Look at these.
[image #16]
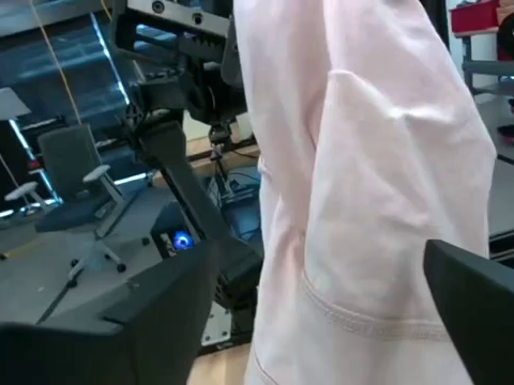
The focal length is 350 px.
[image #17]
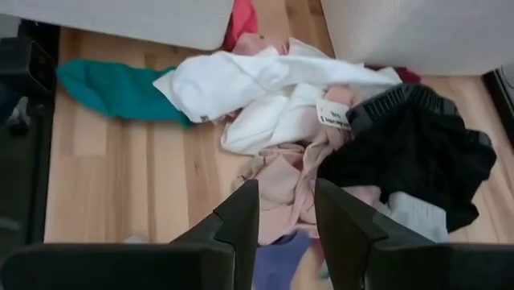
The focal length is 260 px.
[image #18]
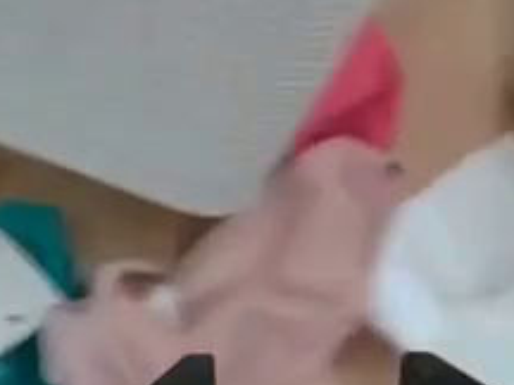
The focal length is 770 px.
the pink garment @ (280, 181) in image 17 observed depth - 0.29 meters.
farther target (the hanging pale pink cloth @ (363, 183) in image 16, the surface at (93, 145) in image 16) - The surface at (93, 145) in image 16.
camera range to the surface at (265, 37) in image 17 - 0.40 meters.
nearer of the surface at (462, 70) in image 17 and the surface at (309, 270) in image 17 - The surface at (309, 270) in image 17.
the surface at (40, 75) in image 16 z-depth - 4.03 meters.
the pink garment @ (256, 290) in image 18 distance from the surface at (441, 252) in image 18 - 0.08 meters.
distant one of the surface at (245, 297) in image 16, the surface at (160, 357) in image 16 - The surface at (245, 297) in image 16.
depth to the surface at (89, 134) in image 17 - 0.30 meters.
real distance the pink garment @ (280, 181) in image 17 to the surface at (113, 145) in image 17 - 0.20 meters.
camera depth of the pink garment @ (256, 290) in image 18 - 0.29 meters.
